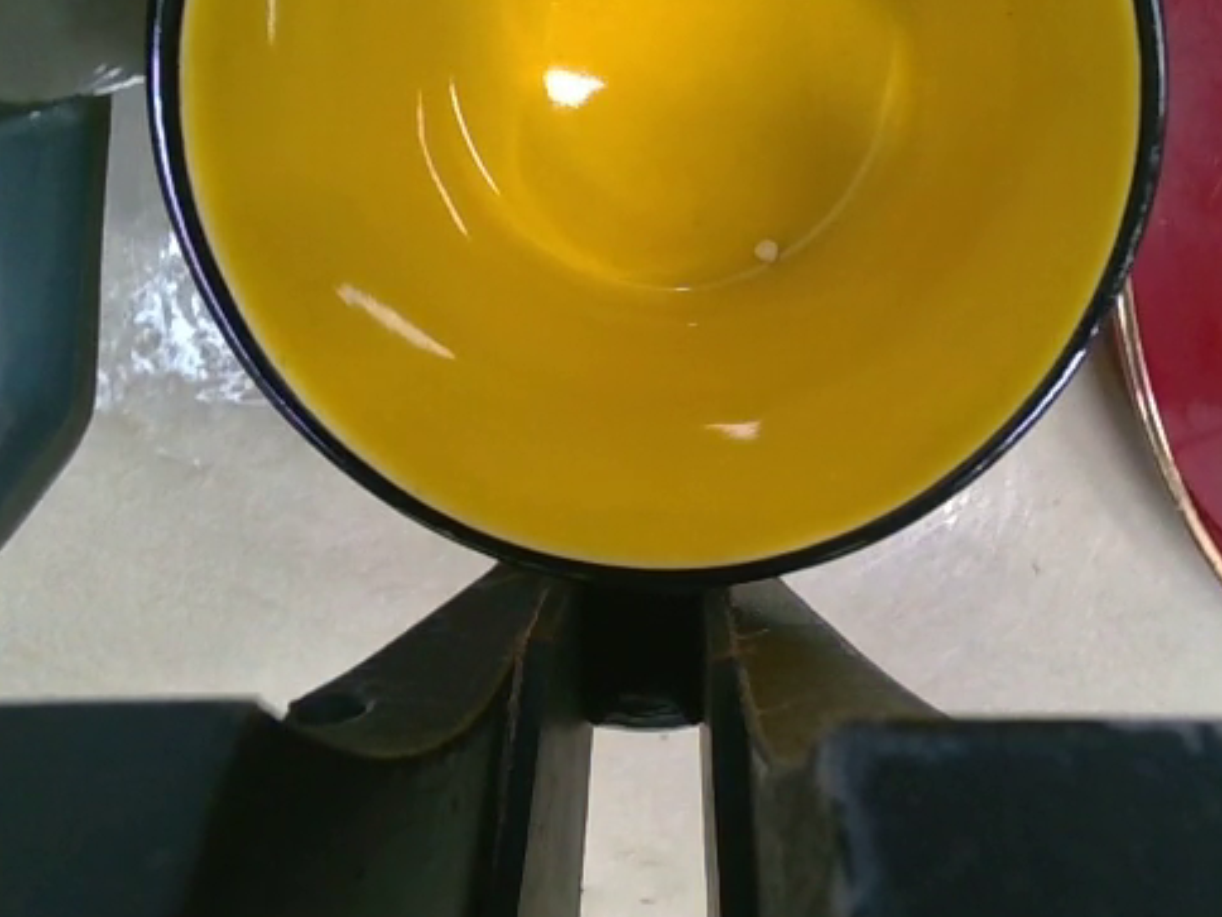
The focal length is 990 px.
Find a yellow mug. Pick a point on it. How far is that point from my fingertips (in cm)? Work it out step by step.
Where the fingertips would meet: at (650, 519), depth ~ 14.8 cm
Yellow mug: at (652, 150), depth ~ 15.1 cm
Ahead = object depth - fingertip depth = 15.1 - 14.8 = 0.3 cm
Right of the fingertips ~ 0.0 cm
Down from the fingertips ~ -5.6 cm
Straight-line distance = sqrt(ahead**2 + right**2 + down**2) = sqrt(0.3**2 + 0.0**2 + (-5.6)**2) = 5.6 cm
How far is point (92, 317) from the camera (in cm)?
11.6
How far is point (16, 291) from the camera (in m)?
0.105
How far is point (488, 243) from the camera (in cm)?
13.6
